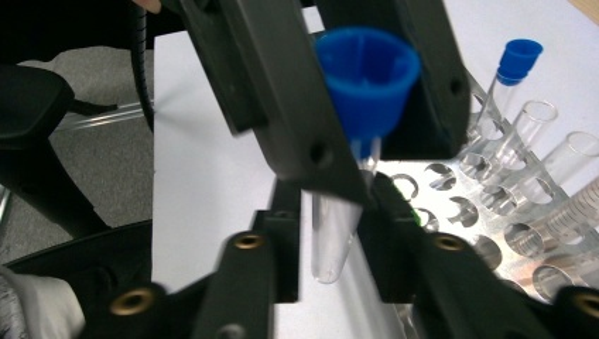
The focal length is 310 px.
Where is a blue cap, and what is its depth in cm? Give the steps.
Pixel: (523, 51)
Opposite edges: (504, 53), (530, 69)
Apparent span = √((530 − 504)² + (69 − 53)²) = 31 px
Actual span ≈ 1.5 cm
Depth = focal length × actual span ÷ apparent span = 310 × 1.5 ÷ 31 = 15.0 cm
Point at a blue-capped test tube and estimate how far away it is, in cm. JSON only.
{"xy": [369, 61], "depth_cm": 4.8}
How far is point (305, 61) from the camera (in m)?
0.042
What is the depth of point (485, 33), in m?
0.353
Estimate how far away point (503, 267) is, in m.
0.152
